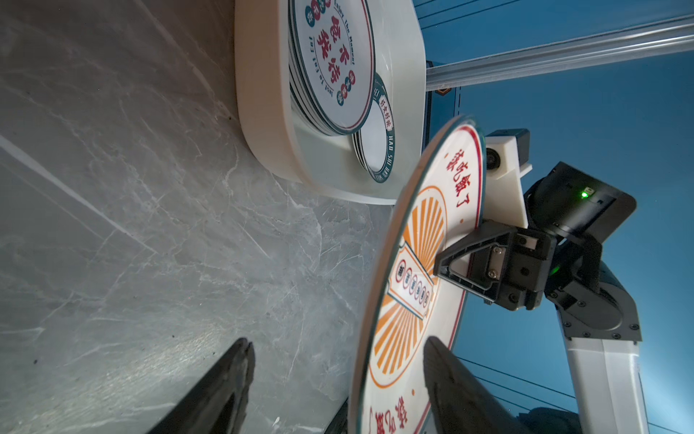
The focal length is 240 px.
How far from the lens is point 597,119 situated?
54.8cm

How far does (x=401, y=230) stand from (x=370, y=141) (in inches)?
16.41

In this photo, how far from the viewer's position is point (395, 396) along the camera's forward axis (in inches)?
6.38

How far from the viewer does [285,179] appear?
12.54 inches

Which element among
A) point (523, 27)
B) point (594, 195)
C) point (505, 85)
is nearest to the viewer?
point (594, 195)

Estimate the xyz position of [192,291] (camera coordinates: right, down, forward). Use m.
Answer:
(-0.134, 0.068, 0.226)

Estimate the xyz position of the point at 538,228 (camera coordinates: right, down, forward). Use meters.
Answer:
(0.211, 0.015, 0.255)

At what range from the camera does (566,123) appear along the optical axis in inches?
22.63

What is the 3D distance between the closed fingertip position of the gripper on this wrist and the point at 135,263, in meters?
0.180

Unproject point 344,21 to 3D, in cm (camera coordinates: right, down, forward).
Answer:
(0.9, -25.0, 33.9)

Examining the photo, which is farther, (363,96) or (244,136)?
(363,96)

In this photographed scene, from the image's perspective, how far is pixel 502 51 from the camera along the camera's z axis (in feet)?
1.905

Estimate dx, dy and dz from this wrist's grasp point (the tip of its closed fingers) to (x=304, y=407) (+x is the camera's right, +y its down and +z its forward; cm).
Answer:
(-5.4, 24.7, 30.4)

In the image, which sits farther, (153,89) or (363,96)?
(363,96)

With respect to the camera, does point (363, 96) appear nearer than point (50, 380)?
No

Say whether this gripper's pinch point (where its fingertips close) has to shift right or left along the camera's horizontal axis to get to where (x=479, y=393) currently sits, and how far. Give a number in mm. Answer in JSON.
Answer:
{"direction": "right", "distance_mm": 40}

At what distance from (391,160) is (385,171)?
40mm

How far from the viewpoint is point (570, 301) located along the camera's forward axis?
248 mm

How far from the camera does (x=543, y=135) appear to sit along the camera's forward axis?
1.960ft

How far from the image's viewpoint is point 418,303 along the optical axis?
0.180 metres

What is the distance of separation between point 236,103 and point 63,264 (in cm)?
17.9

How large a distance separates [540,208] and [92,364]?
0.407m

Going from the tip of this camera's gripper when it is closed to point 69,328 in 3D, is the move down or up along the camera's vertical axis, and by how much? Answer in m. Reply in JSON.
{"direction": "down", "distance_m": 0.020}

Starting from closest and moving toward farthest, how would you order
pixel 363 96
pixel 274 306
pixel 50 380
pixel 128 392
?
1. pixel 50 380
2. pixel 128 392
3. pixel 274 306
4. pixel 363 96

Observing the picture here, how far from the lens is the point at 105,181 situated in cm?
16.7

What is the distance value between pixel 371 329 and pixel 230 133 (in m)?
0.227

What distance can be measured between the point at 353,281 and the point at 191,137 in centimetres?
39.6
